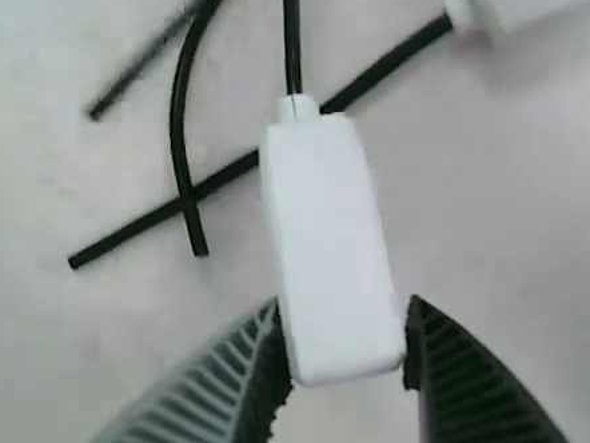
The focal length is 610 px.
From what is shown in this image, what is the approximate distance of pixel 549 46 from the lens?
15.2cm

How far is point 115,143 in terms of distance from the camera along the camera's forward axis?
17.0 cm

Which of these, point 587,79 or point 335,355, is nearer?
point 335,355

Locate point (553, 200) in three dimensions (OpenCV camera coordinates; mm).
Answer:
(68, -5, 157)

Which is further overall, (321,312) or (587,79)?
(587,79)

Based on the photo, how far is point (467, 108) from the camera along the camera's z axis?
0.156 m

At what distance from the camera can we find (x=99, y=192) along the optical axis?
6.79 inches

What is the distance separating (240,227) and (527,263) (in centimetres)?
7.8

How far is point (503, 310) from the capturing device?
163mm

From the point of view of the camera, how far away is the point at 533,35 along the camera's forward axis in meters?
0.152

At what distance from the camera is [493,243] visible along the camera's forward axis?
6.33 inches

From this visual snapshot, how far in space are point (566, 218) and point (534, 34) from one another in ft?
0.159

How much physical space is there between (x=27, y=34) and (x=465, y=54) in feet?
0.387

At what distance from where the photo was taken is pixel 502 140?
0.157 m

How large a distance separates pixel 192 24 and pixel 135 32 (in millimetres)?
16

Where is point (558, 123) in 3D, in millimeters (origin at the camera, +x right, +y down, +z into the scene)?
(68, -25, 154)
